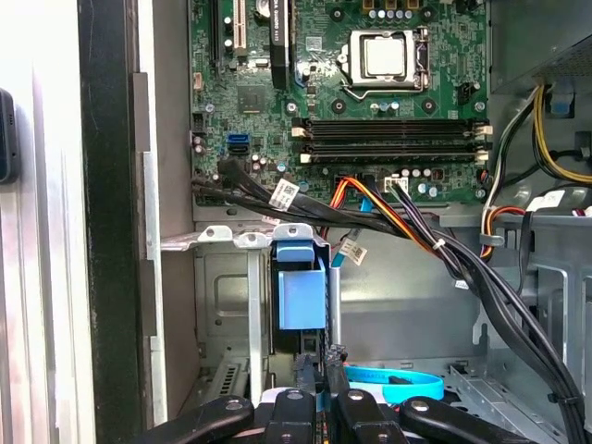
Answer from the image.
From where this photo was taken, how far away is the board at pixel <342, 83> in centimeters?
29.8 cm

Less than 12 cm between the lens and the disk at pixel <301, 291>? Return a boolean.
False

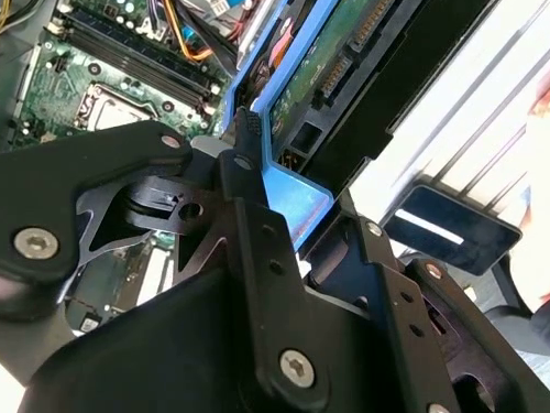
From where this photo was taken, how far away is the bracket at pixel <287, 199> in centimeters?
13.3 cm

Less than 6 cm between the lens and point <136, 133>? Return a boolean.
False

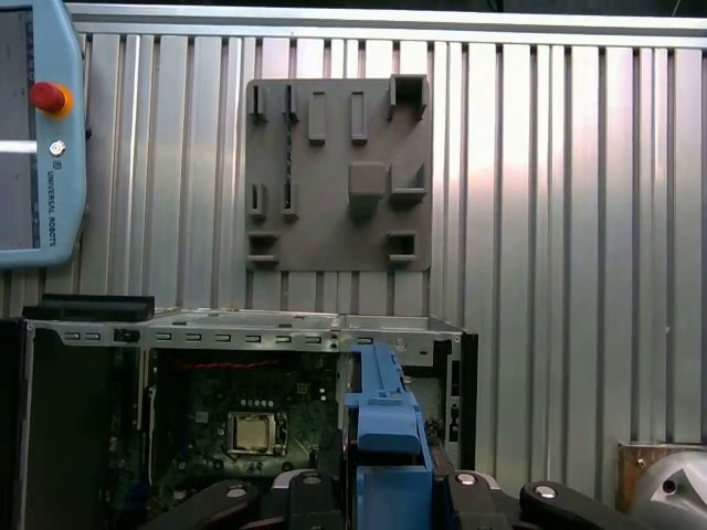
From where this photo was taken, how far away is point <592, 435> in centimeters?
48.7 cm

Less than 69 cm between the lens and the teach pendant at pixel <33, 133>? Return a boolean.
True

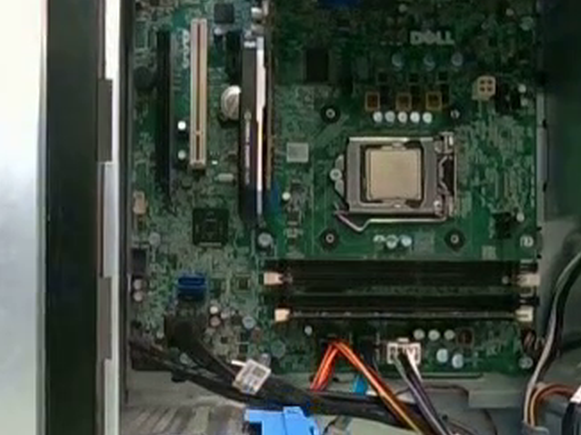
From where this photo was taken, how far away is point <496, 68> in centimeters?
44.4 cm

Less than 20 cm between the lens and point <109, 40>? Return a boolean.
False

